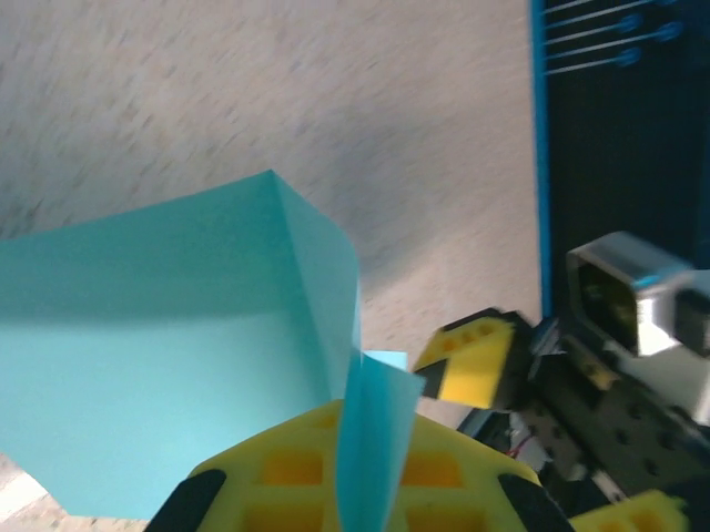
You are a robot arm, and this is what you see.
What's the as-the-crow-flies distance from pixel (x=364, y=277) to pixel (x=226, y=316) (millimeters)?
approx 126 millimetres
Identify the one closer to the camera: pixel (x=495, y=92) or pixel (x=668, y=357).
I'd say pixel (x=668, y=357).
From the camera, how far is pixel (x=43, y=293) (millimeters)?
168 millimetres or so.
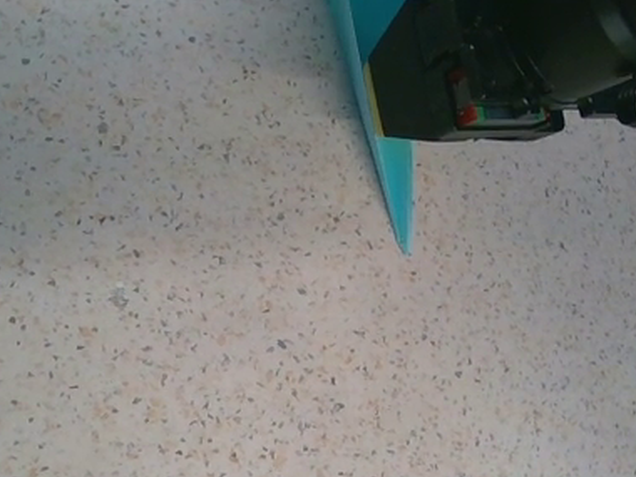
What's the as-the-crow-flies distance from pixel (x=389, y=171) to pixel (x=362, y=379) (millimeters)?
approx 100 millimetres
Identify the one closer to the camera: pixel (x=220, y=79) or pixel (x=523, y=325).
I'd say pixel (x=220, y=79).
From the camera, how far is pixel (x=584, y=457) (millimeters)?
351 millimetres or so.
